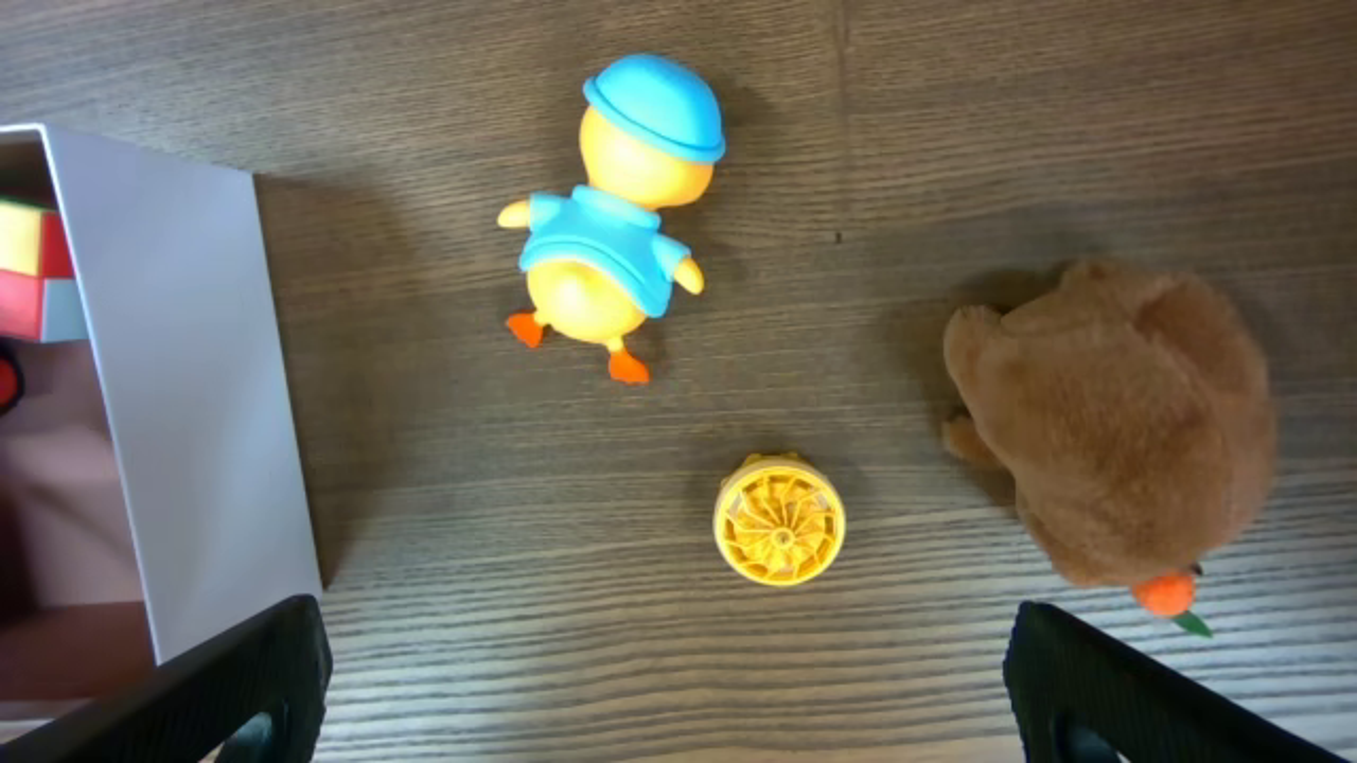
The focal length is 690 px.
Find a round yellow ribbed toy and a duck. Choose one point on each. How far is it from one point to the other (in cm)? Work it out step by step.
Round yellow ribbed toy: pixel (779, 507), depth: about 26.7 cm
Duck: pixel (605, 265), depth: about 23.7 cm
Gap across the image: about 11.0 cm
Depth gap = 26.7 - 23.7 = 3.0 cm
Distance = sqrt(gap across the image^2 + depth gap^2) = sqrt(11.0^2 + 3.0^2) = 11.4 cm
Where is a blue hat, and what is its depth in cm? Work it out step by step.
Pixel: (647, 94)
Edge pixels: (601, 73), (722, 133)
Span in pixels = sqrt((722 - 601)^2 + (133 - 73)^2) = 135 px
Real span: about 4.6 cm
Distance from the camera = focal length * real span / span in pixels = 690 * 4.6 / 135 = 23.5 cm
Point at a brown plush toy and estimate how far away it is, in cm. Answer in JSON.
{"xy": [1109, 378], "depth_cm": 20.1}
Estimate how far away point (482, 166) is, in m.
0.283
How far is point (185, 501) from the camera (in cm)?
23.2
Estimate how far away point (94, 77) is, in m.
0.288
